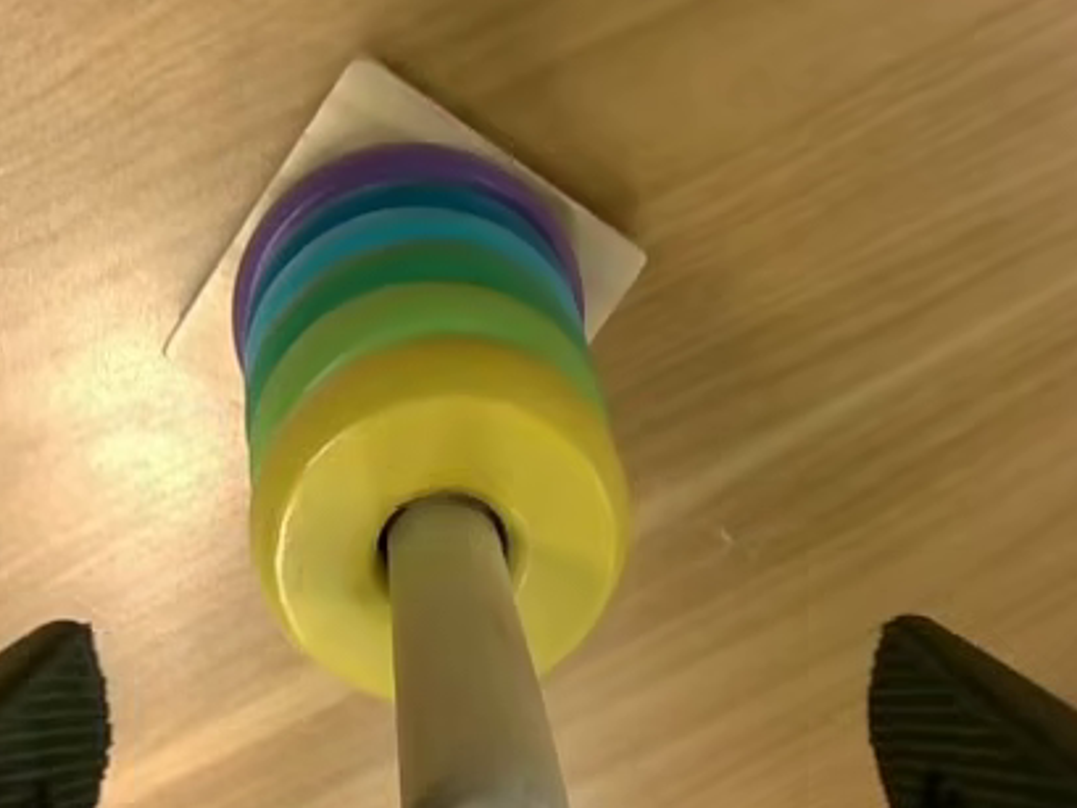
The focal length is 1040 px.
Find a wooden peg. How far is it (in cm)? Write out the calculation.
Position in the image: (472, 719)
Endpoints: (397, 702), (541, 693)
Size in pixels = sqrt((541 - 397)^2 + (702 - 693)^2) = 144 px
Physical size ≈ 1.4 cm
Distance from the camera = focal length * physical size / size in pixels = 1040 * 1.4 / 144 = 10.1 cm
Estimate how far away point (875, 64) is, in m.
0.26
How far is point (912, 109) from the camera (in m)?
0.26
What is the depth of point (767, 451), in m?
0.29
